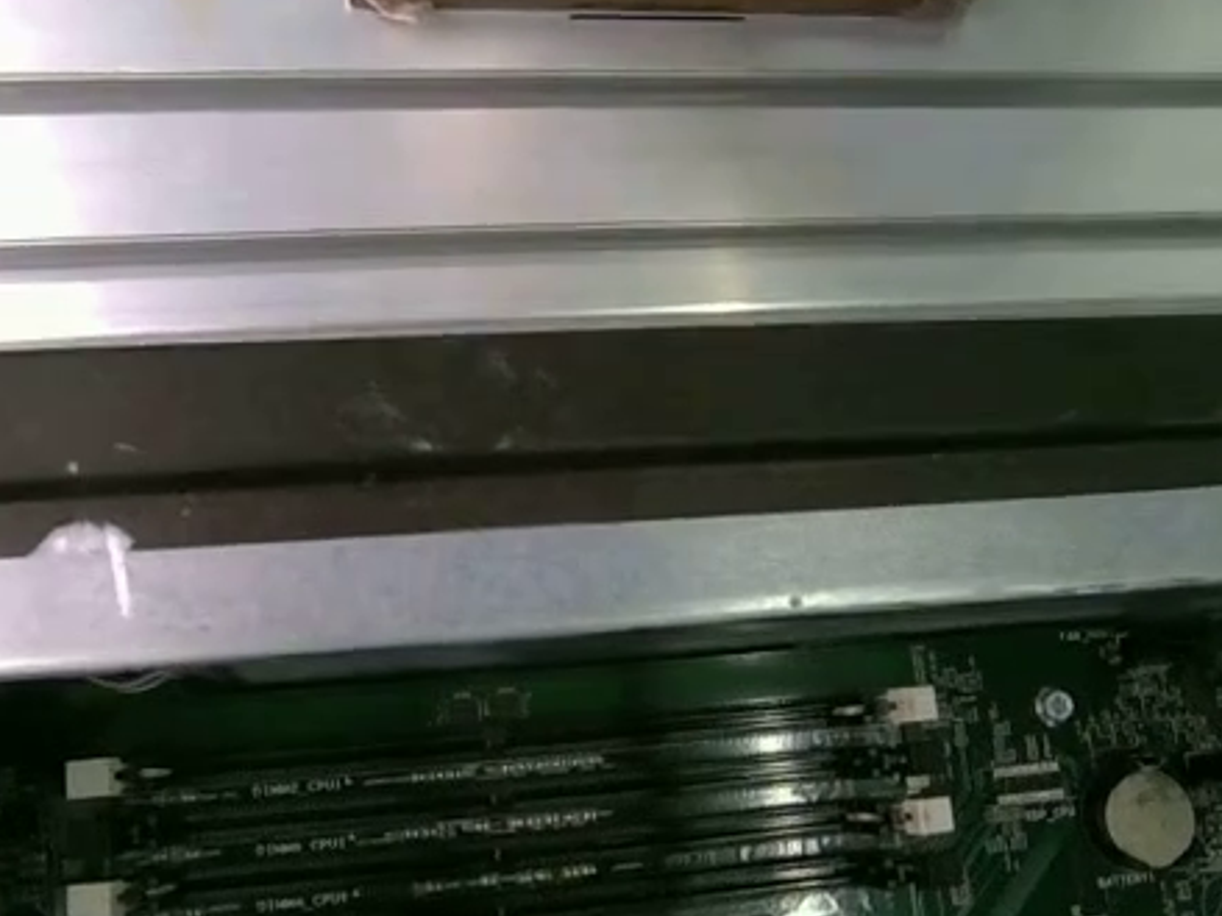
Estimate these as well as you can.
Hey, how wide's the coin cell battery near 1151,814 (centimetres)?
Measured across, the coin cell battery near 1151,814 comes to 2.0 cm.
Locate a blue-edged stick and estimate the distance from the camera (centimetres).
I don't see any blue-edged stick in this image.
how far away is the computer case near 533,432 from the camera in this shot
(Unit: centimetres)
Seen from the camera, the computer case near 533,432 lies at a depth of 6.5 cm.
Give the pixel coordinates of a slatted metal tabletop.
533,179
